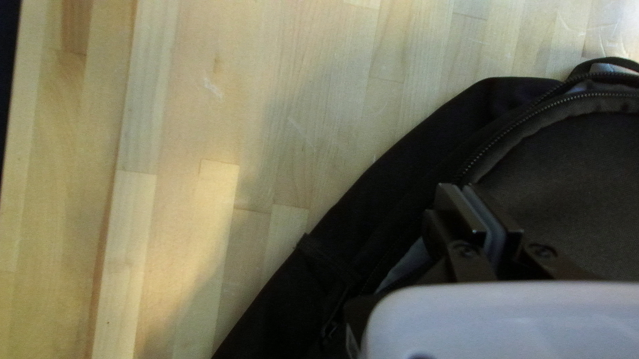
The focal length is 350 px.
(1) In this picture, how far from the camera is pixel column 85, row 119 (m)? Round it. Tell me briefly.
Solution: Approximately 0.25 metres.
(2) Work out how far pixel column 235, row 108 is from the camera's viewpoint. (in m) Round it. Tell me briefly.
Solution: The camera is 0.26 metres from pixel column 235, row 108.
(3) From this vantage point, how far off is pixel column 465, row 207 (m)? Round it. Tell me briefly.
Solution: I'd estimate 0.13 metres.
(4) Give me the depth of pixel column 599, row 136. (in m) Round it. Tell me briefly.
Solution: 0.21 metres from the camera.
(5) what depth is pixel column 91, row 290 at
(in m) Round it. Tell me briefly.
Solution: The camera is 0.26 metres from pixel column 91, row 290.
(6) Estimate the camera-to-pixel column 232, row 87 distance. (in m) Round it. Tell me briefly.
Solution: The camera is 0.26 metres from pixel column 232, row 87.
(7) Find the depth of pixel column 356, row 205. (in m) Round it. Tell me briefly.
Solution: The depth is 0.26 metres.
